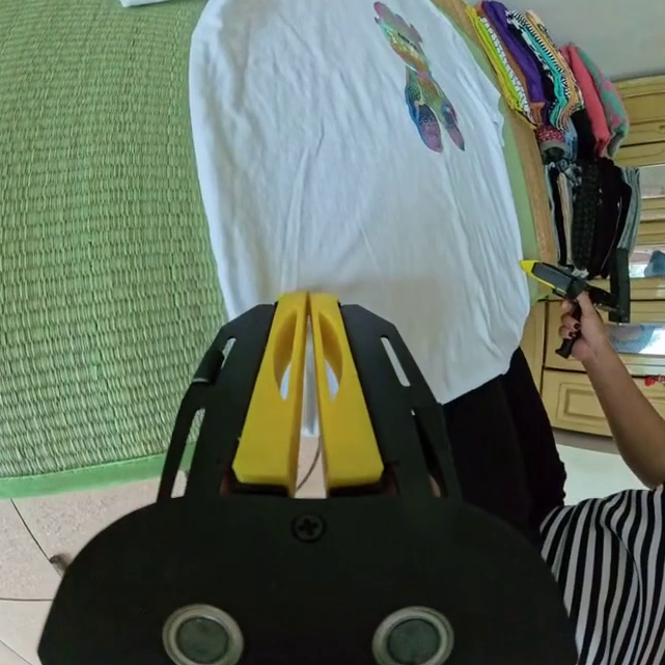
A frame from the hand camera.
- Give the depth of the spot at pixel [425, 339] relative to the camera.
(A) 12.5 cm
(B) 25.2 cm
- B
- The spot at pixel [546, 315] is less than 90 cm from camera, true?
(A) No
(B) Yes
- A
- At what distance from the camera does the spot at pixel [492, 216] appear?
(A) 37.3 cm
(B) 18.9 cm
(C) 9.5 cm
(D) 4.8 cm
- A
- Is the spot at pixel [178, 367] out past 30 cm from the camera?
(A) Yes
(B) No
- B
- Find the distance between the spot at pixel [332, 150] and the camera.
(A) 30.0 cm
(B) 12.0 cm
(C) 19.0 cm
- C
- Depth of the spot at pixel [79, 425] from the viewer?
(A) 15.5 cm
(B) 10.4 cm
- B
